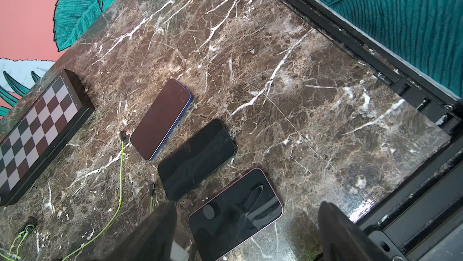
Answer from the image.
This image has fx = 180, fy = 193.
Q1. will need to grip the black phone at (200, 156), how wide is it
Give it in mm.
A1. Roughly 71 mm.

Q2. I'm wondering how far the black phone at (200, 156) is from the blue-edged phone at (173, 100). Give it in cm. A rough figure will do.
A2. Straight line: 12 cm.

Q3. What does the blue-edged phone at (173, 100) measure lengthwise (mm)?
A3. My estimate is 146 mm.

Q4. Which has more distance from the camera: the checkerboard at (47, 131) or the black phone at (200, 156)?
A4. The more distant is the checkerboard.

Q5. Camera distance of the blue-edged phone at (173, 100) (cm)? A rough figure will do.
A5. Depth: 35 cm.

